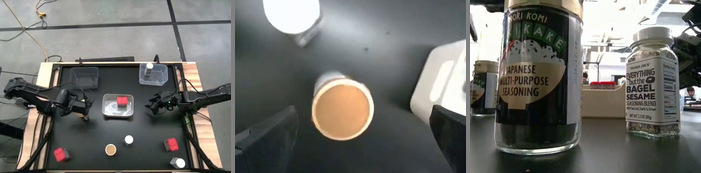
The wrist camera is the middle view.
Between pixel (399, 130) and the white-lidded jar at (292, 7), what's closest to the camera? white-lidded jar at (292, 7)
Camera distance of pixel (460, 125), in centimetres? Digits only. 8.0
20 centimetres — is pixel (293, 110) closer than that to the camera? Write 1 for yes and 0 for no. 1
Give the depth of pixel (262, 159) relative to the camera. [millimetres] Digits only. 68
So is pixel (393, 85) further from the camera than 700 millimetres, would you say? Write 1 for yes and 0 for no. 0
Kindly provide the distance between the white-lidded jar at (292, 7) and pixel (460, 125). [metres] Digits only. 0.147
